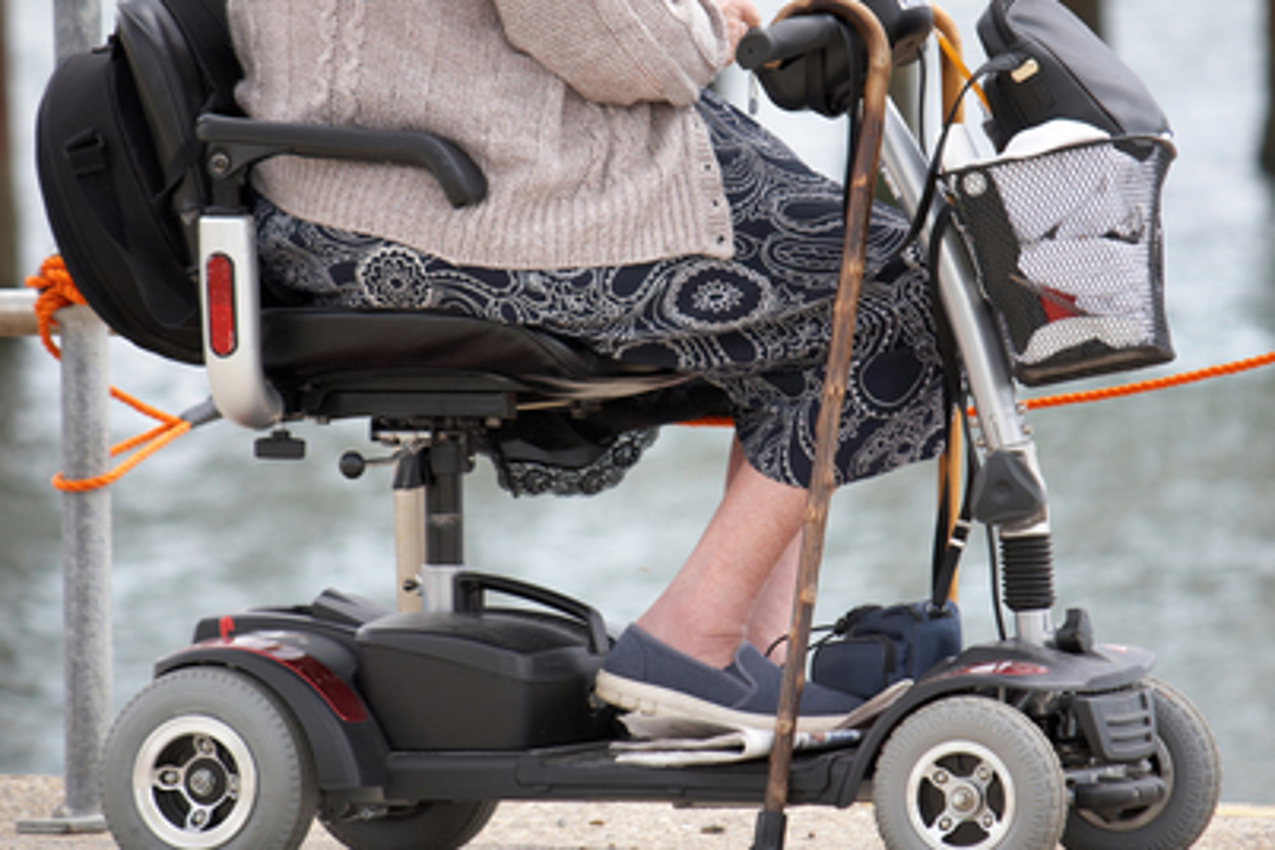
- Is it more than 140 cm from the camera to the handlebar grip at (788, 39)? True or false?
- True
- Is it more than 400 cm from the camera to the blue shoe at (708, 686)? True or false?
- False
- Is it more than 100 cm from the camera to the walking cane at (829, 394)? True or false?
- True
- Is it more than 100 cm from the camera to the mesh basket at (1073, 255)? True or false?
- True
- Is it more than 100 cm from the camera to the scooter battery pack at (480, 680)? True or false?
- True
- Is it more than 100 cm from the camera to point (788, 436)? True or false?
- True
